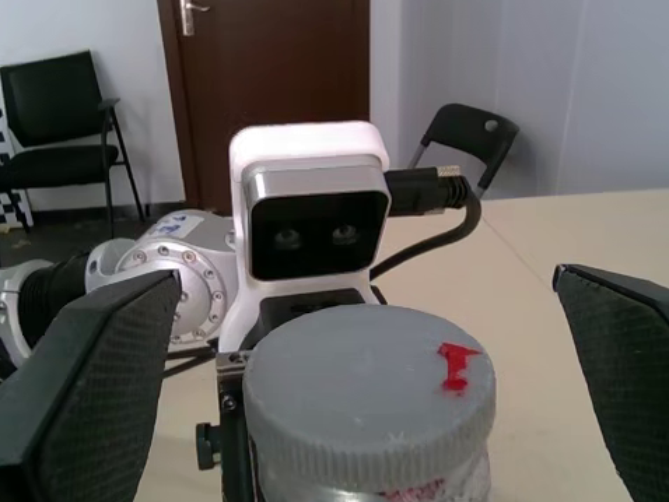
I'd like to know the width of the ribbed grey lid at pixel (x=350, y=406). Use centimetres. Roughly 4.0 cm.
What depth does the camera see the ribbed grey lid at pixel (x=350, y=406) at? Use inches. The ribbed grey lid at pixel (x=350, y=406) sits about 3.3 in away.
